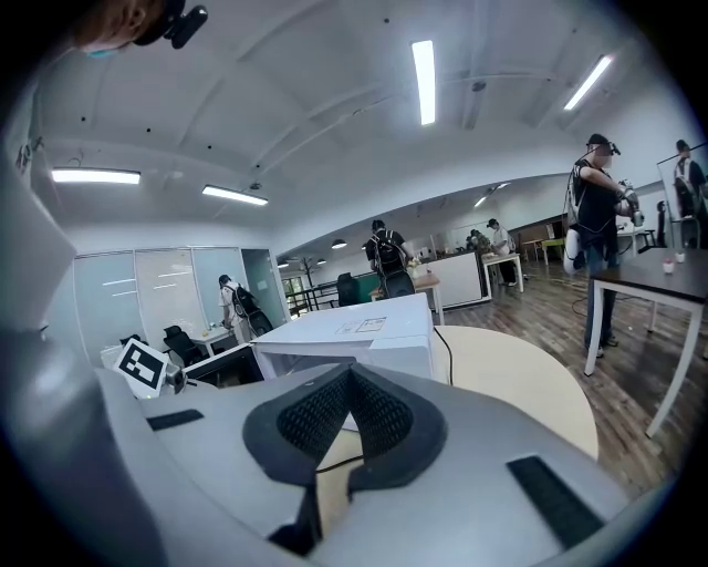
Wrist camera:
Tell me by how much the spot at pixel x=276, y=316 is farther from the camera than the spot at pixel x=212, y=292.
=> The distance from the camera to the spot at pixel x=276, y=316 exceeds that to the spot at pixel x=212, y=292 by 1.59 metres.
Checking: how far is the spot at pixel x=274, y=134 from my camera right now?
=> Along the camera's viewing axis, the spot at pixel x=274, y=134 is 2.28 metres out.
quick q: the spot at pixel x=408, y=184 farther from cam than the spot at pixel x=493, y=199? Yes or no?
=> no
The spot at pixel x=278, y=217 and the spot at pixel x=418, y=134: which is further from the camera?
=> Depth comparison of the spot at pixel x=278, y=217 and the spot at pixel x=418, y=134: the farther is the spot at pixel x=278, y=217.
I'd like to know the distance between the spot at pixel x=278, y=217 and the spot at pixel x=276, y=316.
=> Straight-line distance, the spot at pixel x=278, y=217 to the spot at pixel x=276, y=316: 2.82 metres.
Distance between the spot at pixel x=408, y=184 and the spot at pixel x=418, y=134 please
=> Taking depth into account, the spot at pixel x=408, y=184 and the spot at pixel x=418, y=134 are 1.21 metres apart.
